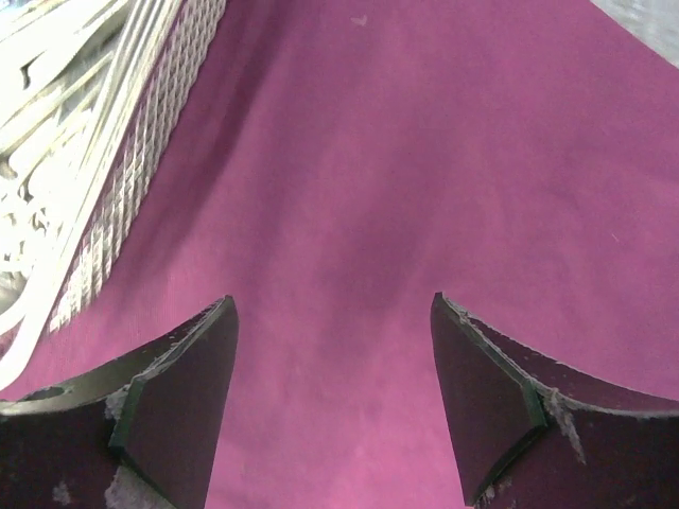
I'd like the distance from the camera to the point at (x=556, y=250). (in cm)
22.5 cm
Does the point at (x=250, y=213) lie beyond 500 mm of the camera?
no
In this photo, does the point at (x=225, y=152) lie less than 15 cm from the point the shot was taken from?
no
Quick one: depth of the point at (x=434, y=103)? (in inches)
8.3 in
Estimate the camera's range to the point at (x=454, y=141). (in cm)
21.3 cm
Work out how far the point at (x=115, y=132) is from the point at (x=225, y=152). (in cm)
7.2 cm
